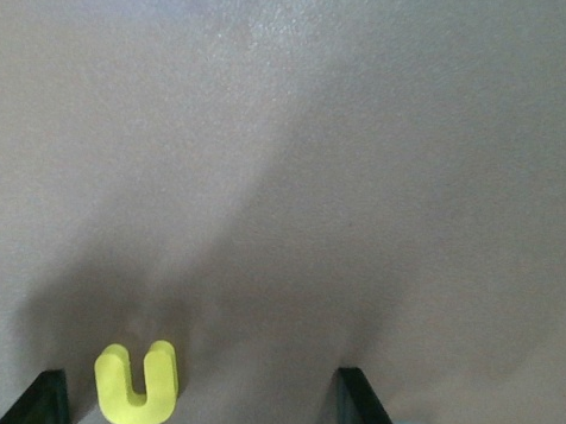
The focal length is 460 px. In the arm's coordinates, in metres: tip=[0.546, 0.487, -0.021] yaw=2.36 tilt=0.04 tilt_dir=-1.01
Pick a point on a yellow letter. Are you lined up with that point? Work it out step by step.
Yellow letter: at (136, 411)
Where the gripper would land: (202, 375)
Offset right in the image ≈ -0.018 m
Offset up in the image ≈ 0.002 m
Image right, in the arm's axes = (cos(yaw), sin(yaw)) = (cos(2.36), sin(2.36)) = (-0.710, 0.704)
Image up, in the arm's axes = (-sin(yaw), cos(yaw)) = (-0.704, -0.710)
Move = offset right × image right + offset up × image up = -0.018 × (-0.710, 0.704) + 0.002 × (-0.704, -0.710) = (0.011, -0.014) m
New position = tip + move = (0.546, 0.487) + (0.011, -0.014) = (0.557, 0.473) m
Length of the move = √(0.011² + (-0.014)²) = 0.018 m
Lined up (within 0.02 m)? 0.018 < 0.02, so yes
